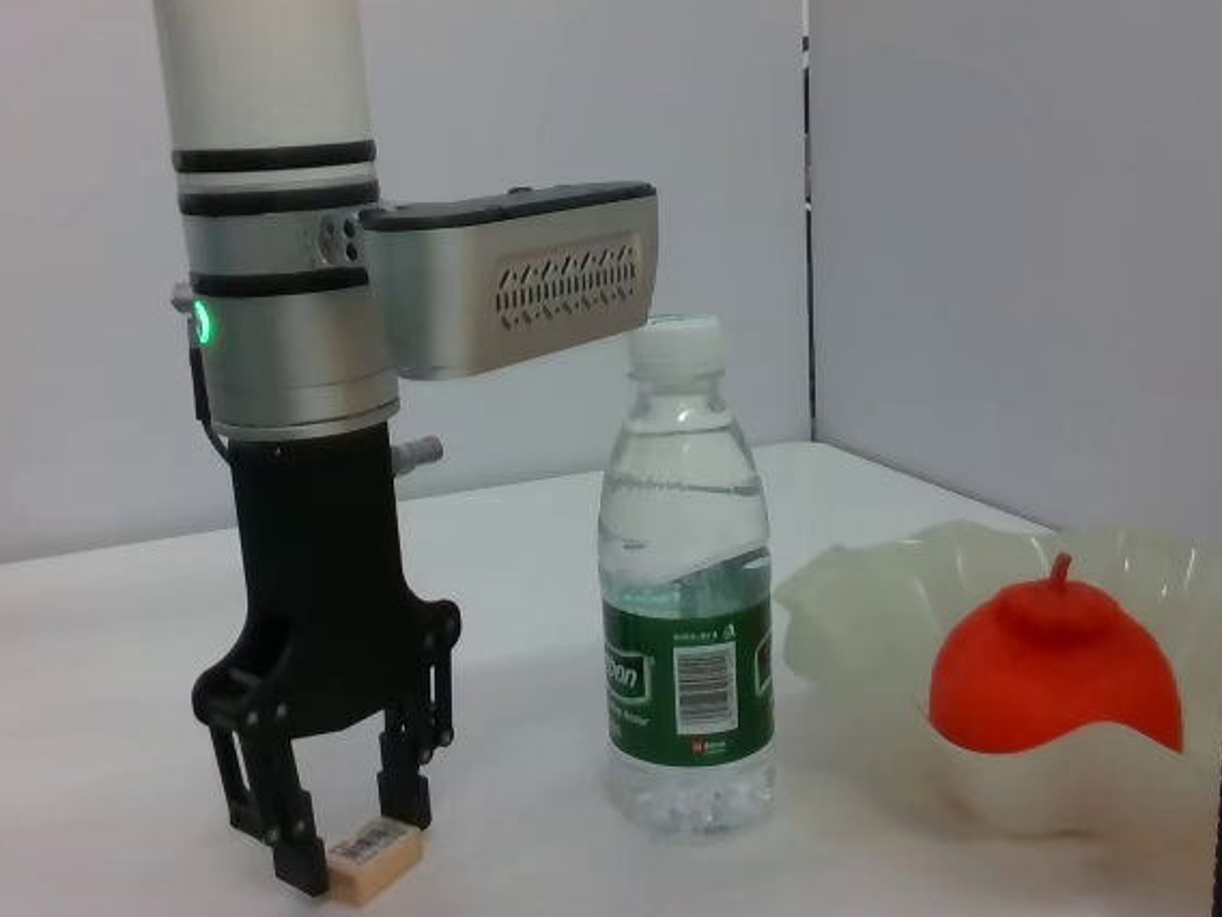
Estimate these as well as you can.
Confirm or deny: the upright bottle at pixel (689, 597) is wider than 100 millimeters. No.
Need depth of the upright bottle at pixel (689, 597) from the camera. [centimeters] 42.9 centimeters.
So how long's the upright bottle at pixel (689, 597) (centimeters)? 18.0 centimeters.
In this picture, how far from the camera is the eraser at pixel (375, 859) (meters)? 0.430 meters.
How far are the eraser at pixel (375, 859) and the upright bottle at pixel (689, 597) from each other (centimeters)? 13.4 centimeters.
